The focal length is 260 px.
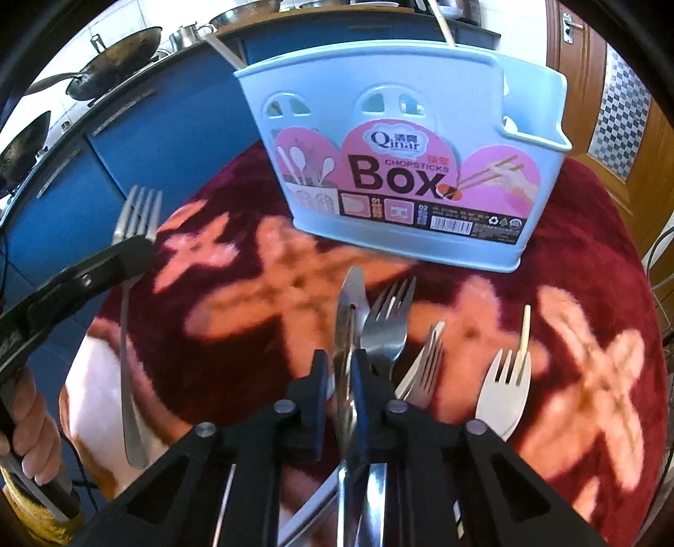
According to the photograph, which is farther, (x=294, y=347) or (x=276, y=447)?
(x=294, y=347)

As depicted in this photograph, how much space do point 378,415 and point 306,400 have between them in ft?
0.081

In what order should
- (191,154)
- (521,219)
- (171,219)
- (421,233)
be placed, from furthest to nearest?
1. (191,154)
2. (171,219)
3. (421,233)
4. (521,219)

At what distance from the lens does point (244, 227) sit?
0.222 m

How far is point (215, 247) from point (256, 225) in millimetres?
42

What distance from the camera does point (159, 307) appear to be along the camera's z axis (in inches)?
7.04

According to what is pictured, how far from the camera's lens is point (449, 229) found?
0.150m

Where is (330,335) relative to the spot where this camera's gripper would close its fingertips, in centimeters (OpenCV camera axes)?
(-0.5, -1.1, 2.0)

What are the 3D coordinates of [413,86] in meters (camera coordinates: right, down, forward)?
(0.033, -0.090, 0.083)

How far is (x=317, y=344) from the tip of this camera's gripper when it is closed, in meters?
0.023

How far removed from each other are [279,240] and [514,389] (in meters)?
0.193

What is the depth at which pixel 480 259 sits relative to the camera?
161 millimetres

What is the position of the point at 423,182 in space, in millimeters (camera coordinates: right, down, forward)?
(47, -60, 128)

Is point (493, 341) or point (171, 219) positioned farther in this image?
point (171, 219)

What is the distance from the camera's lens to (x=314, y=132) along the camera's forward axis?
12.4cm

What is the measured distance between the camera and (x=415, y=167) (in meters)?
0.120

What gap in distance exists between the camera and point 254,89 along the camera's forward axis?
11.2cm

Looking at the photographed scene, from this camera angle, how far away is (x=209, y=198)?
0.271 m

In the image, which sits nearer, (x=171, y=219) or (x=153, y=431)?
(x=153, y=431)

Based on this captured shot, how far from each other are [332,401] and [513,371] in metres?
0.097

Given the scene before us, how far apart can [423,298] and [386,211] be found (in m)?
0.060

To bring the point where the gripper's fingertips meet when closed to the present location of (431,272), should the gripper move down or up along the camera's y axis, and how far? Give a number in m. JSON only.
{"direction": "up", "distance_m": 0.050}

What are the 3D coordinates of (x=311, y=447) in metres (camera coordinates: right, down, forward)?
(-0.007, 0.044, 0.063)

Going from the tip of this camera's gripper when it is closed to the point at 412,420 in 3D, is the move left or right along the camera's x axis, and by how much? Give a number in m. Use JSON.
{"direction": "right", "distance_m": 0.022}

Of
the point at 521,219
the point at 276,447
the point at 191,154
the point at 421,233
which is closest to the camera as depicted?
the point at 276,447

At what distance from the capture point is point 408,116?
97 mm
